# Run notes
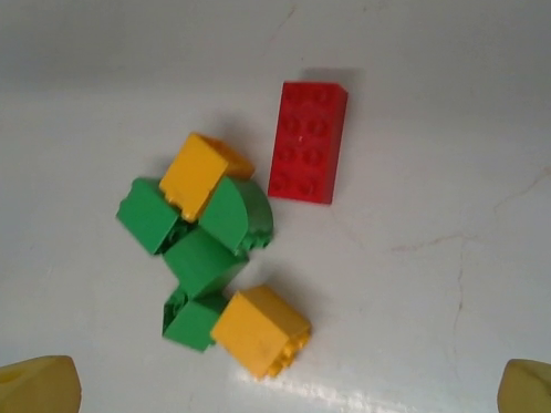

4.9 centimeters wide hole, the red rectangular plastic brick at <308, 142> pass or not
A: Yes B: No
A
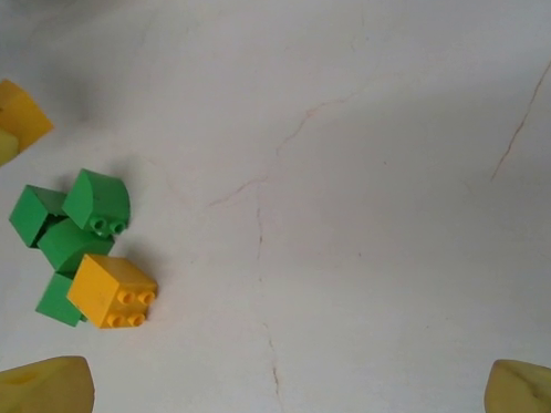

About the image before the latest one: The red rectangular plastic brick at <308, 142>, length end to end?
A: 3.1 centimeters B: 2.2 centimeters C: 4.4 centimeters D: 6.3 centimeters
D
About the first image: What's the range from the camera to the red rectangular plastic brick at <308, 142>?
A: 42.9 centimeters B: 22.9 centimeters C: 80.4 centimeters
B
